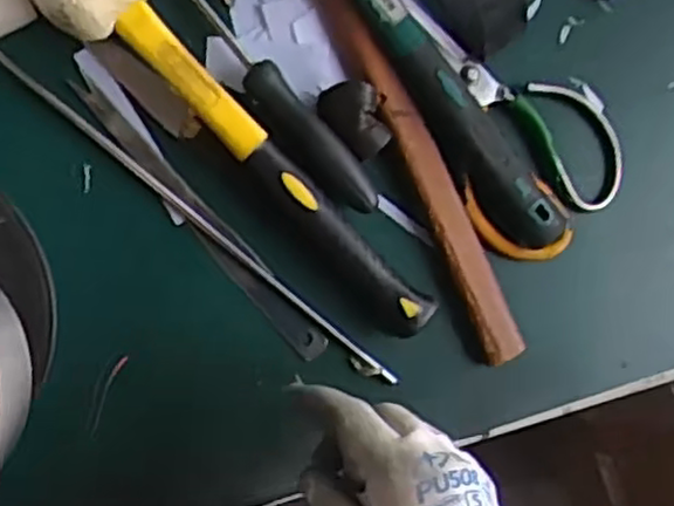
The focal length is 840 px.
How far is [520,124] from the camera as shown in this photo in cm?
53.8

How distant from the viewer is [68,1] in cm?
43.3

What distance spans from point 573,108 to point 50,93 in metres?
0.320

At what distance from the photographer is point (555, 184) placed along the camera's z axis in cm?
53.9

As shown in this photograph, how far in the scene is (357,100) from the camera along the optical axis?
19.37 inches

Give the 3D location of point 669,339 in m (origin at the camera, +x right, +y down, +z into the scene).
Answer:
(0.217, 0.057, 0.562)

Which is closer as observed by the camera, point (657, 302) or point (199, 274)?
point (199, 274)

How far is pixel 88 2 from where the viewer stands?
1.431 ft

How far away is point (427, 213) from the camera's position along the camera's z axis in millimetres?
513

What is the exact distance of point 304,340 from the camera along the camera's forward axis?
0.504 meters

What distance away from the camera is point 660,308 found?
0.564m

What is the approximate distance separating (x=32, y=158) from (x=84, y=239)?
0.053 m

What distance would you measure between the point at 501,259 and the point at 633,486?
0.704 metres

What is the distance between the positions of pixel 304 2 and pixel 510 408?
0.277 m

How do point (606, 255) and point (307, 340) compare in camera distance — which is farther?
point (606, 255)

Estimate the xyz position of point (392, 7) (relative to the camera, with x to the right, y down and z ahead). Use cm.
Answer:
(3.1, -13.7, 49.1)

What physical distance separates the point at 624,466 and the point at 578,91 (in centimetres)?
73.4

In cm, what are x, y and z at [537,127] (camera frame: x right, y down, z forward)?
(12.3, -7.7, 53.7)

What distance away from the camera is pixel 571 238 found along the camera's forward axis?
53.5 centimetres

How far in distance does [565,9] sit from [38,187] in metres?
0.337
